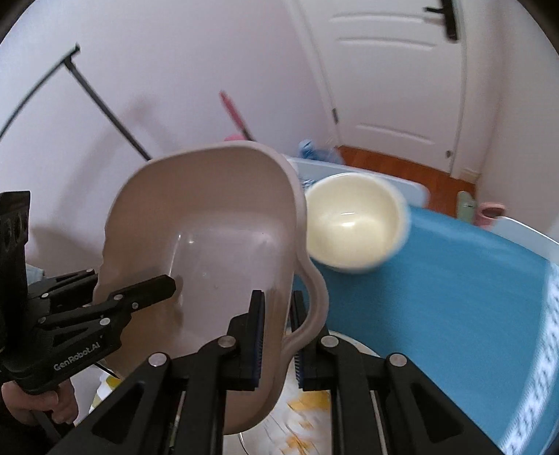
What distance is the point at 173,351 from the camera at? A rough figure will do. around 14 cm
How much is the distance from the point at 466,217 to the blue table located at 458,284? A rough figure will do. around 95 cm
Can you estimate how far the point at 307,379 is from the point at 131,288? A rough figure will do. around 13 cm
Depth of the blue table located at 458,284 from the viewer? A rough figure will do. around 18 cm
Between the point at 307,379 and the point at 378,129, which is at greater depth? the point at 378,129
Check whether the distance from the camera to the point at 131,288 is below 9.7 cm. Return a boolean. false
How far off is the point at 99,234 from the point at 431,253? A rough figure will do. around 76 cm
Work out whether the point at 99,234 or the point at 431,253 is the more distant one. the point at 99,234
